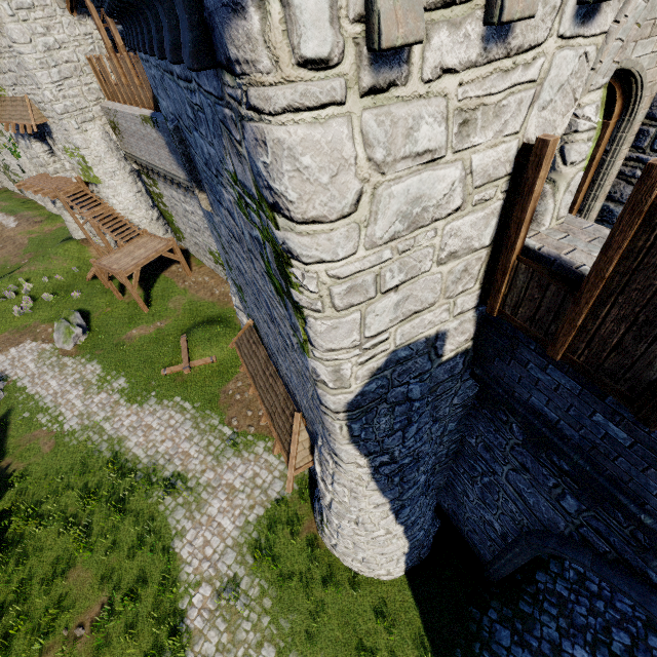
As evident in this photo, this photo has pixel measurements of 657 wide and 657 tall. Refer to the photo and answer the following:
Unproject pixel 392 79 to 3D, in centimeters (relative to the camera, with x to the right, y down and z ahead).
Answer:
(46, -177, 234)

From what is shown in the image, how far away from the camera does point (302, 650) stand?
9680 millimetres

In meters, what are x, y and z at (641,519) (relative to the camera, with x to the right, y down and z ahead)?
(4.04, 2.47, 4.25)

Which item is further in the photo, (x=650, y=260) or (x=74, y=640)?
(x=74, y=640)

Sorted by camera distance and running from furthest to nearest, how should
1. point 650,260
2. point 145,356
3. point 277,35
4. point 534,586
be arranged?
point 145,356
point 534,586
point 650,260
point 277,35

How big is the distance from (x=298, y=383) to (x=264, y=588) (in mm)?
8616

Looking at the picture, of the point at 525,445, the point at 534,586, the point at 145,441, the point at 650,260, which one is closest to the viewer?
the point at 650,260

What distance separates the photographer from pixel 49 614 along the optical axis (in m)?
11.0

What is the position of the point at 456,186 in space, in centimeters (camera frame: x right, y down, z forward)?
(126, -140, 323)

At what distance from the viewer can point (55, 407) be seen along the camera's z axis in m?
17.3

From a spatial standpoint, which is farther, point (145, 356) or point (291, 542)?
point (145, 356)

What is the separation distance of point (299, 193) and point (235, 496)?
527 inches

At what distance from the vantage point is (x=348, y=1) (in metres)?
1.95

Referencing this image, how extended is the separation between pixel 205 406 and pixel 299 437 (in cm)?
913

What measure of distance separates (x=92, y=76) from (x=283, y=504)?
26012 millimetres

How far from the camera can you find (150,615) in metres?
10.7

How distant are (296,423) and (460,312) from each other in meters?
5.53

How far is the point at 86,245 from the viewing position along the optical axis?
28375 mm

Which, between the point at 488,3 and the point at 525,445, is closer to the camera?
the point at 488,3

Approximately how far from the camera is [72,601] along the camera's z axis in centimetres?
1121

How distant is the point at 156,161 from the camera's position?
18.1 m

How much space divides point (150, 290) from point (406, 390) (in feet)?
75.4

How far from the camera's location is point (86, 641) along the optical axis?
1042 centimetres
